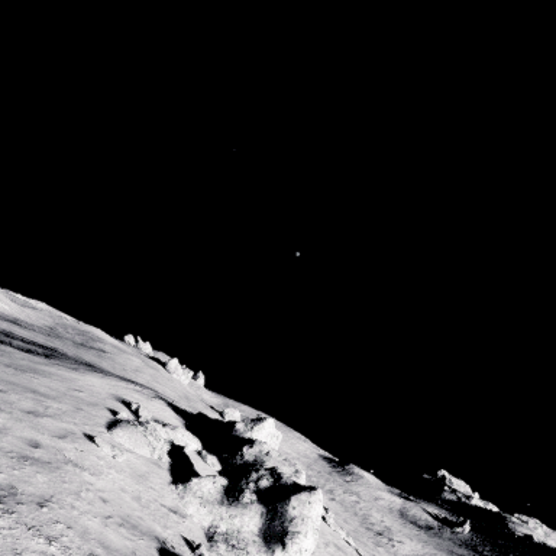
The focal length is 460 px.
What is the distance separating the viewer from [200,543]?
29.3ft

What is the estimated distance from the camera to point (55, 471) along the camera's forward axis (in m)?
7.57

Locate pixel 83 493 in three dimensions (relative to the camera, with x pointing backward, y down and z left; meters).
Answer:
(-7.44, 3.82, 3.44)

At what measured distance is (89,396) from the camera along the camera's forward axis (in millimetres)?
14246

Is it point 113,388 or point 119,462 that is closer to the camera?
point 119,462

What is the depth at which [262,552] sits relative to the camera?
34.4 ft

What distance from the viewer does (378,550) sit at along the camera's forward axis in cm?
4316

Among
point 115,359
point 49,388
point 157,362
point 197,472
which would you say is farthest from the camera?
point 157,362

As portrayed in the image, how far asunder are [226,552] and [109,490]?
3369mm

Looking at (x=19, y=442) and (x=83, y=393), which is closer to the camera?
(x=19, y=442)

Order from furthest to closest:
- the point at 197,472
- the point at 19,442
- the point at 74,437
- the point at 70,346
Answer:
the point at 70,346 → the point at 197,472 → the point at 74,437 → the point at 19,442

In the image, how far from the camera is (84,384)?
50.7ft

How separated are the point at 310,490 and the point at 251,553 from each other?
236 centimetres

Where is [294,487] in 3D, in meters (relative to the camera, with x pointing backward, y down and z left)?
(-12.06, 5.66, -0.40)

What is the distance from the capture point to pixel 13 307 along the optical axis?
4455 centimetres

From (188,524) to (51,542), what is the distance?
536 cm

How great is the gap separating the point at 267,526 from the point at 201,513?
1684 mm

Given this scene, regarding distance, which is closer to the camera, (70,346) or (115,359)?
(70,346)

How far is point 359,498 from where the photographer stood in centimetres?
7513

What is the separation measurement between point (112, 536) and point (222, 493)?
5357 millimetres

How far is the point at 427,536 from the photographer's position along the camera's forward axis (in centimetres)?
7401

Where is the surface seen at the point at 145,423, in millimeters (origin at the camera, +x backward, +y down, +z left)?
(-13719, 4630, 4192)

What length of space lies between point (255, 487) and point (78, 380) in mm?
7788
